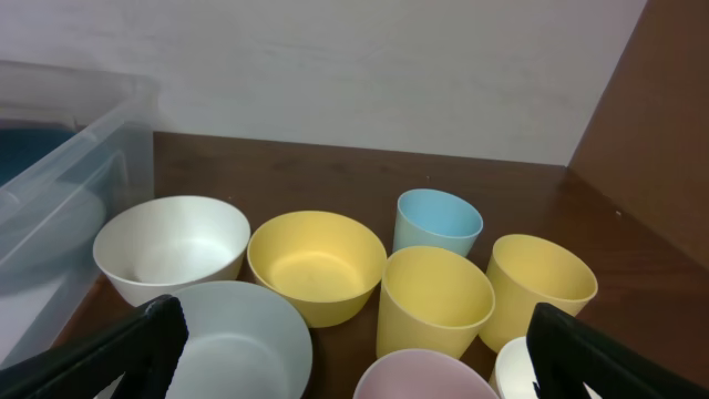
1. I'm trying to tell which is farther from the camera, the spot at (x=265, y=323) or the spot at (x=360, y=102).
The spot at (x=360, y=102).
2. As seen in the photo, which lies farther from the camera: the spot at (x=388, y=93) or the spot at (x=168, y=307)?
The spot at (x=388, y=93).
3. How much larger is the depth of the spot at (x=678, y=102) than that of the spot at (x=524, y=237)?
19 centimetres.
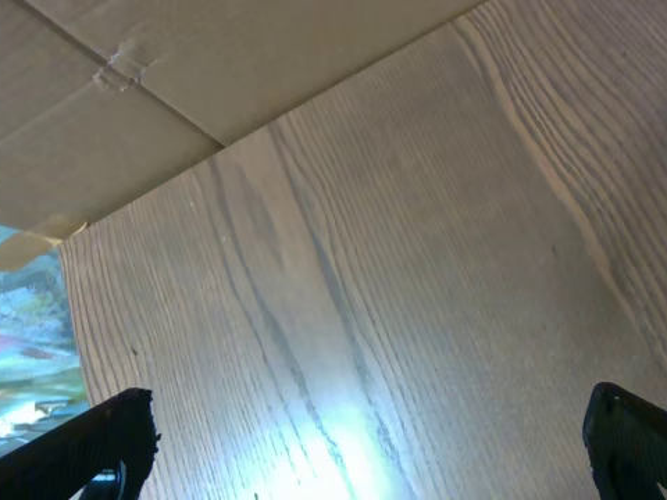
4. I'm trying to tell which is farther from the camera, the spot at (x=487, y=35) or the spot at (x=198, y=184).
The spot at (x=198, y=184).
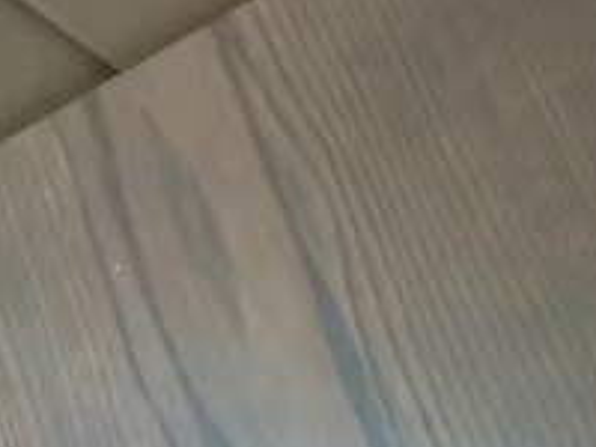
5. I'm trying to tell which is farther from the camera, the spot at (x=78, y=245) or the spot at (x=344, y=409).
The spot at (x=78, y=245).
